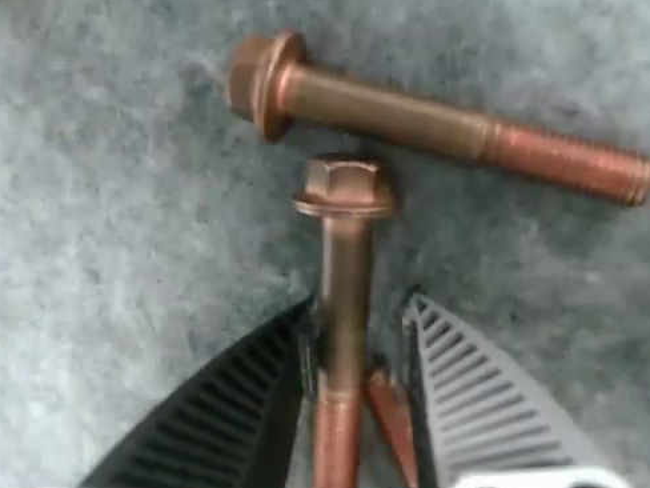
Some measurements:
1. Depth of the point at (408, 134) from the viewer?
97 mm
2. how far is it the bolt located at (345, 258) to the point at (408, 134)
24 mm
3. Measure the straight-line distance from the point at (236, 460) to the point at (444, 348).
39 mm
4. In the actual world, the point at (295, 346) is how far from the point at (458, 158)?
45 mm
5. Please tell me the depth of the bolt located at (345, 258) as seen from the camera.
105 mm
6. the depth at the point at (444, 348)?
103 mm
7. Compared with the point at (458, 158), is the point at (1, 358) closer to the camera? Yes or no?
no
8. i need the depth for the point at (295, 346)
110 mm
